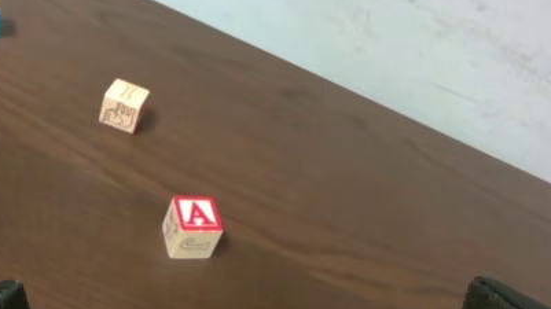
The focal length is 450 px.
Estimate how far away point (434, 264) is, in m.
0.39
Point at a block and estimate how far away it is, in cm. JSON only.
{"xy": [193, 227], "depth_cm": 28.4}
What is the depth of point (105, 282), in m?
0.27
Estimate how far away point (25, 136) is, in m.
0.33
